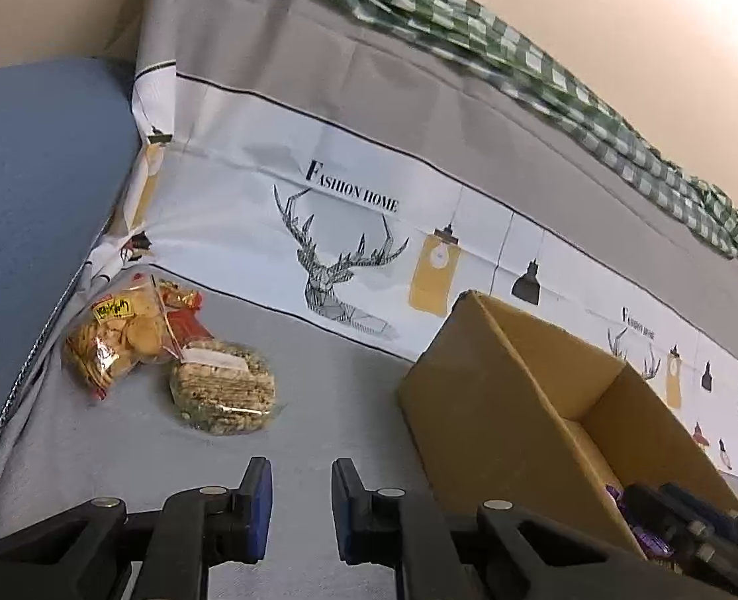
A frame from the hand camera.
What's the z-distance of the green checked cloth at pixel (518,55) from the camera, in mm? 695 mm
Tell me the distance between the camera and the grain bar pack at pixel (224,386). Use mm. 333 mm
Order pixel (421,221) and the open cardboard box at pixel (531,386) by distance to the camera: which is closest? the open cardboard box at pixel (531,386)
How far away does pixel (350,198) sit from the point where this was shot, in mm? 645 mm
